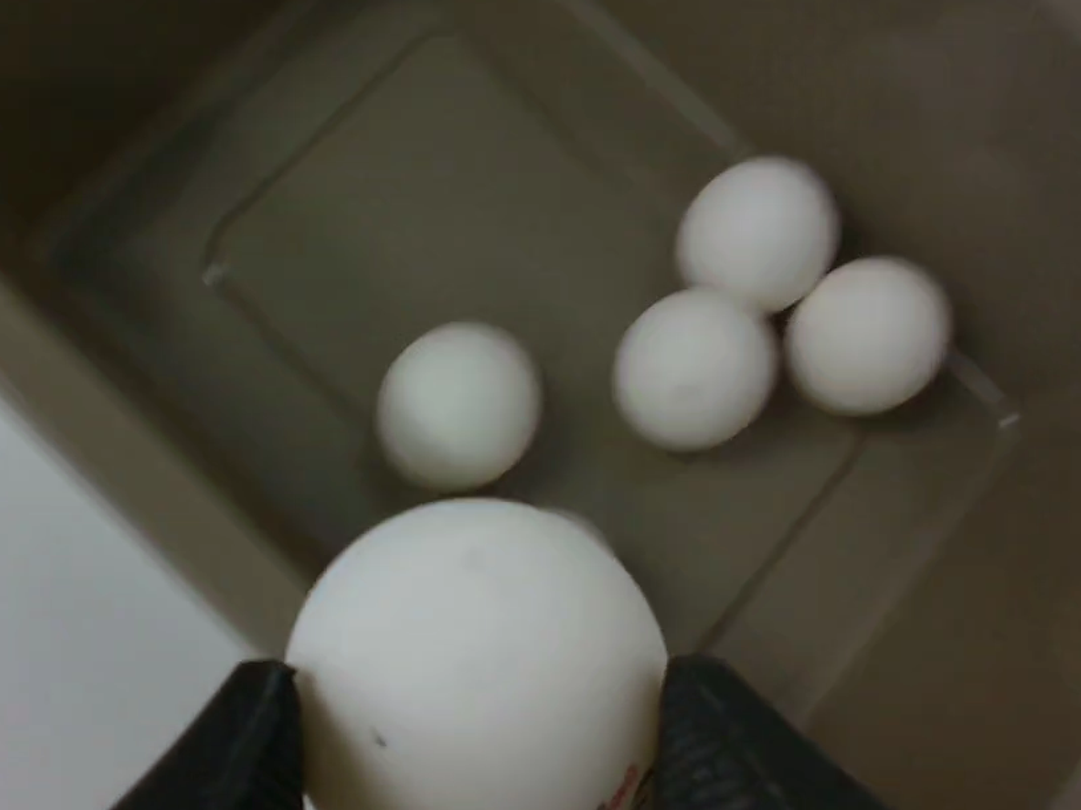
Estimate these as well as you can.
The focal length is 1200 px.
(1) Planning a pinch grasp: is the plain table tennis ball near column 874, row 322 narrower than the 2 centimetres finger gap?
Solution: No
